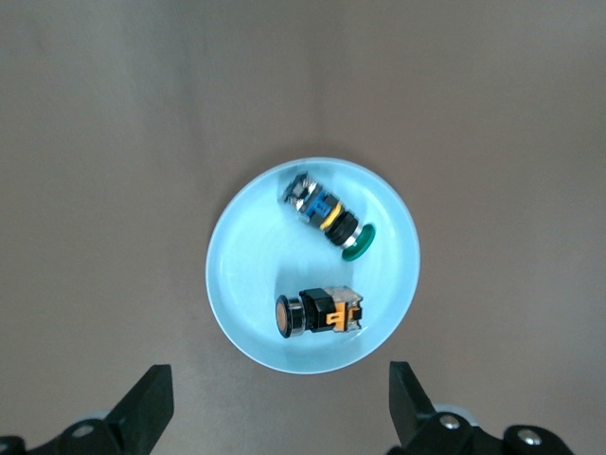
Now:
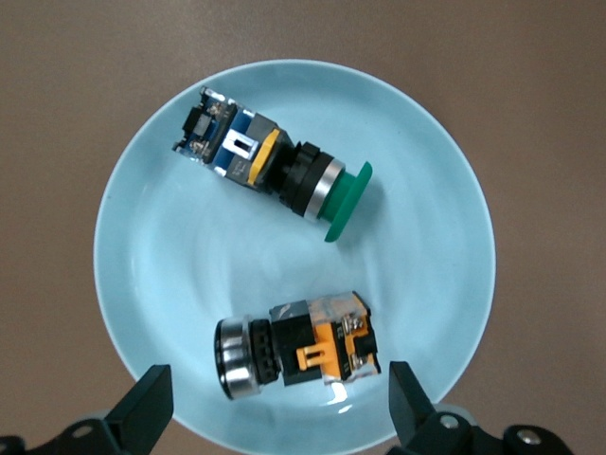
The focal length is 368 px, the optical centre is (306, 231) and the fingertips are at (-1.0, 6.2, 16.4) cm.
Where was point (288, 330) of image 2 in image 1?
[323, 303]
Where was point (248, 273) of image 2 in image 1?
[289, 269]
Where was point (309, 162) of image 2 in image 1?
[349, 223]
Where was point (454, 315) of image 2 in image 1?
[390, 304]
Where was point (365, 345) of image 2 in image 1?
[356, 315]
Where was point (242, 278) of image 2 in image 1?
[285, 271]
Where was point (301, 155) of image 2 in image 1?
[346, 218]
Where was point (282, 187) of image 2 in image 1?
[333, 232]
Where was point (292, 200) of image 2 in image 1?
[335, 240]
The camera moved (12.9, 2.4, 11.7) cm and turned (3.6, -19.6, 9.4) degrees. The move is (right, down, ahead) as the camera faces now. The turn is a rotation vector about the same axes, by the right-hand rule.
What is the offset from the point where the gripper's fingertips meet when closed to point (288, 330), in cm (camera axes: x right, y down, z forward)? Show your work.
In image 1: (323, 303)
Lens distortion: small
Without the rotation = (323, 303) rotated by (-3.6, 19.6, -9.4) degrees = (473, 320)
Parallax in x = 473 - 288 = 185 px
Pixels from centre = 473 - 306 = 167 px
Depth = (focal length * move right - pixels from centre * move ahead) / parallax = (368 * 12.9 - 167 * 11.7) / 185 = (4747.2 - 1953.9) / 185 = 2793.3 / 185 = 15.1 cm
Right of the camera = (x - centre x) * depth / focal length = (288 - 306) * 15.1 / 368 = -0.7 cm
Down from the camera = (y - centre y) * depth / focal length = (330 - 231) * 15.1 / 368 = 4.1 cm
From the fingertips = (right, down, depth) - fingertips = (-0.7, 4.1, 15.1) - (-1.0, 6.2, 16.4) = (0.3, -2.1, -1.3) cm
Between the fingers? no
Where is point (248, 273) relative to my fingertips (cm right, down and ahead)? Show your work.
In image 1: (289, 269)
Lens distortion: small
Without the rotation = (289, 269) rotated by (-3.6, 19.6, -9.4) degrees = (427, 287)
Parallax in x = 427 - 248 = 179 px
Pixels from centre = 427 - 306 = 121 px
Depth = (focal length * move right - pixels from centre * move ahead) / parallax = (368 * 12.9 - 121 * 11.7) / 179 = (4747.2 - 1415.7) / 179 = 3331.5 / 179 = 18.6 cm
Right of the camera = (x - centre x) * depth / focal length = (248 - 306) * 18.6 / 368 = -2.9 cm
Down from the camera = (y - centre y) * depth / focal length = (273 - 231) * 18.6 / 368 = 2.1 cm
From the fingertips = (right, down, depth) - fingertips = (-2.9, 2.1, 18.6) - (-1.0, 6.2, 16.4) = (-1.9, -4.1, 2.2) cm
Between the fingers? no
